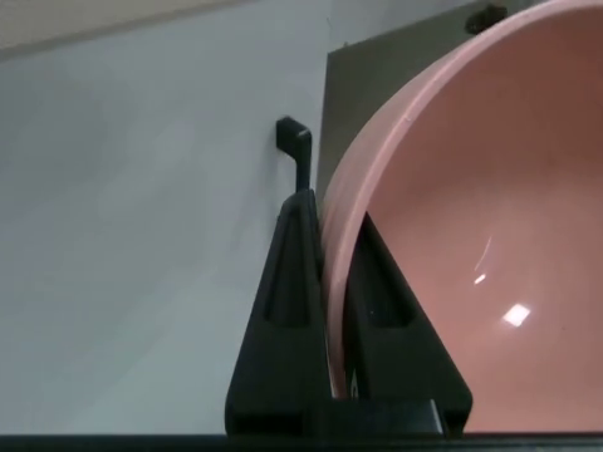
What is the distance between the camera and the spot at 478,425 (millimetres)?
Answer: 143
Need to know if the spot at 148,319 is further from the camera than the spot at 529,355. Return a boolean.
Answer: true
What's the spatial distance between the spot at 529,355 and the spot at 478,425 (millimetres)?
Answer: 34
